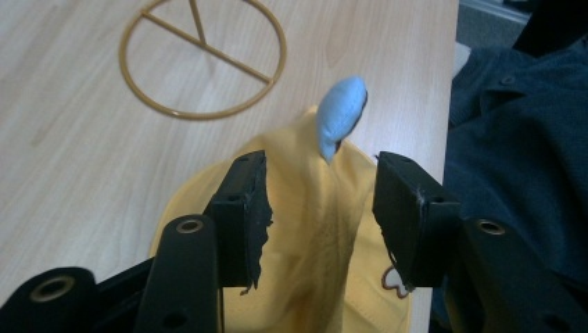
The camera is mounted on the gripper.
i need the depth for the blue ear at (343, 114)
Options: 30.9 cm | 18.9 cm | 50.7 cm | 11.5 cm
11.5 cm
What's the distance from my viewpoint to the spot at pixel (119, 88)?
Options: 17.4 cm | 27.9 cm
27.9 cm
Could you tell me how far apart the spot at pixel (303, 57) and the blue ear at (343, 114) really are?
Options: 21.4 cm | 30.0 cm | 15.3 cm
21.4 cm
